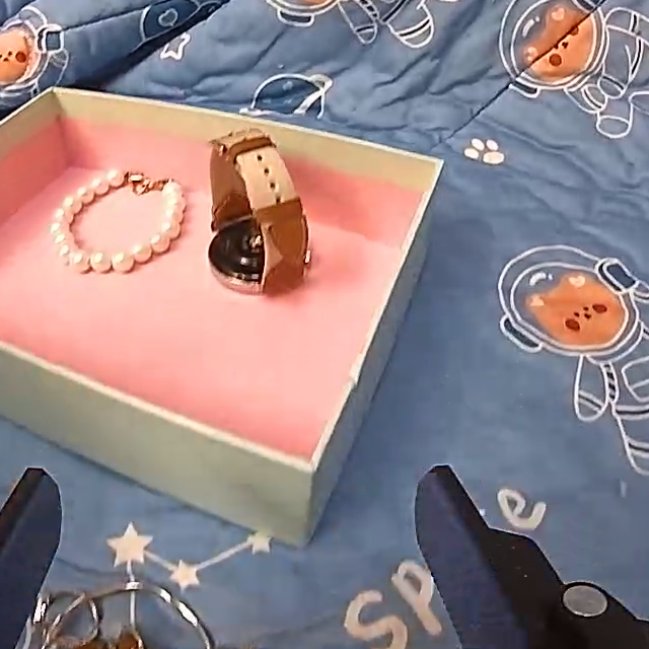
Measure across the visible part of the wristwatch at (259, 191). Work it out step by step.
Actual size ≈ 6.4 cm
Endpoints: (259, 130), (259, 292)
Apparent size = 292 - 130 = 162 px
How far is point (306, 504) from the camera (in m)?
0.16
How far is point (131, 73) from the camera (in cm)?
37.8
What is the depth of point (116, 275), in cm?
26.8
